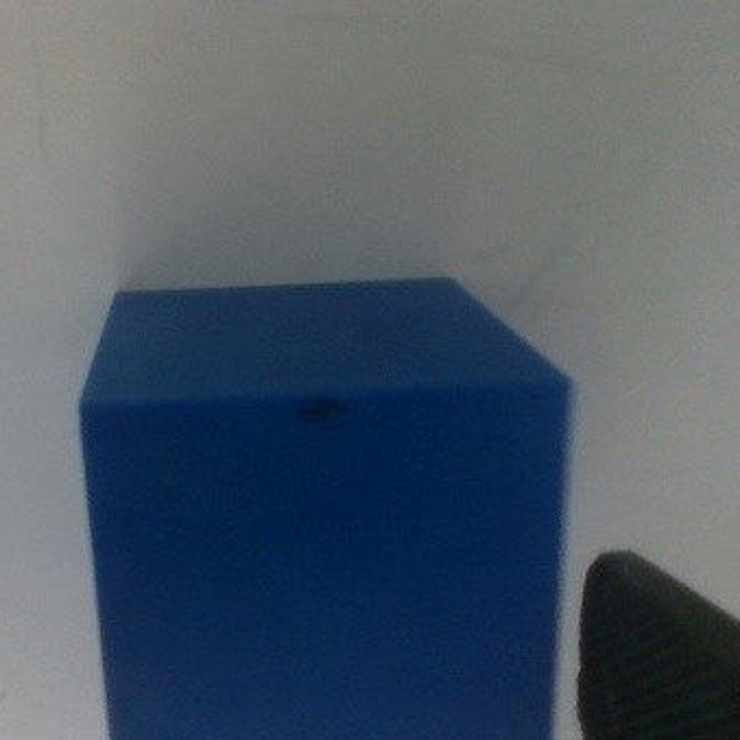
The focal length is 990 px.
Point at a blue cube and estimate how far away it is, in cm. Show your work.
Location: (319, 524)
Endpoints: (90, 532), (562, 532)
Apparent span = 562 - 90 = 472 px
Real span: about 5.5 cm
Distance = focal length * real span / apparent span = 990 * 5.5 / 472 = 11.5 cm
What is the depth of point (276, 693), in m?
0.115
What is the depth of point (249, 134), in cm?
14.9
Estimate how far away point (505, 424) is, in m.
0.112
